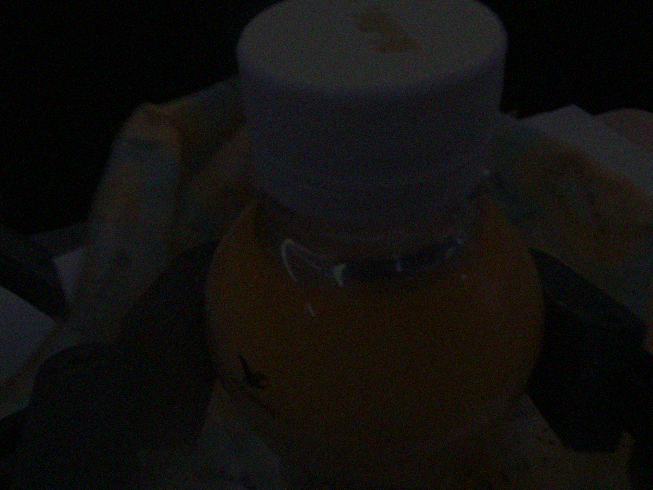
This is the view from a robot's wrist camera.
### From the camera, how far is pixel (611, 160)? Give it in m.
It's 0.333 m away.

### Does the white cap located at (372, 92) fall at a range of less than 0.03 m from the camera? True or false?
False.

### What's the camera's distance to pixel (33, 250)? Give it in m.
The camera is 0.150 m from pixel (33, 250).

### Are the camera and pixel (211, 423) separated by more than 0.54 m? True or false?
False.

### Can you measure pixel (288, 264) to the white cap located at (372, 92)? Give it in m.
It's about 0.028 m.

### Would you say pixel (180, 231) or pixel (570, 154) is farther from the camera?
Looks like pixel (180, 231).

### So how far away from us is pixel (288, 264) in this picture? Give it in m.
It's about 0.064 m away.

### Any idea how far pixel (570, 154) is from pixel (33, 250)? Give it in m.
Around 0.184 m, point to point.

